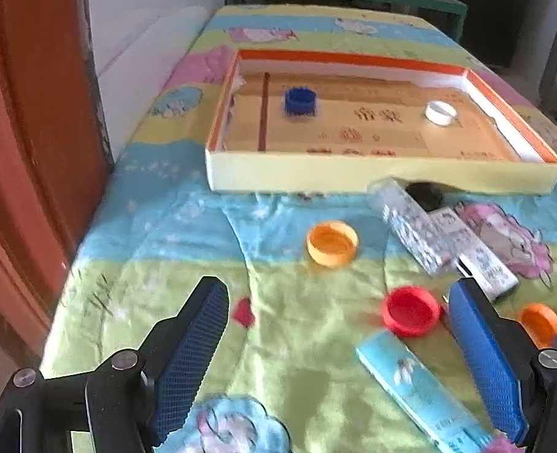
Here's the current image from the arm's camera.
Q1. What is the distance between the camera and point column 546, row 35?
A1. I'd say 1.734 m.

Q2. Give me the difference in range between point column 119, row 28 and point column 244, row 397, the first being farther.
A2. Roughly 0.101 m farther from the camera.

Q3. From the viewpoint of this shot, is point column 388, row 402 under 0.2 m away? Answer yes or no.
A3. yes

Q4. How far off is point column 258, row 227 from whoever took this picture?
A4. Roughly 0.252 m.

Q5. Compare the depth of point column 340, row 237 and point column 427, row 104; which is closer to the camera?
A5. Pretty sure it's point column 340, row 237.

